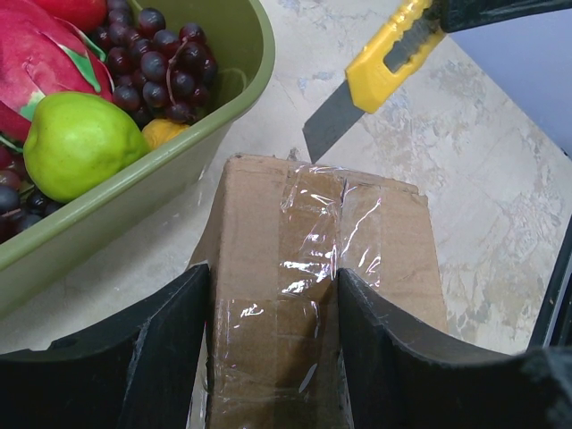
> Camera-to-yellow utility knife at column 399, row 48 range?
13.3 cm or so.
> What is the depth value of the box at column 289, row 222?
Looks like 14.1 cm.
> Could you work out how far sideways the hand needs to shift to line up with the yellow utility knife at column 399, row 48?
It comes to 5.0 cm to the right.
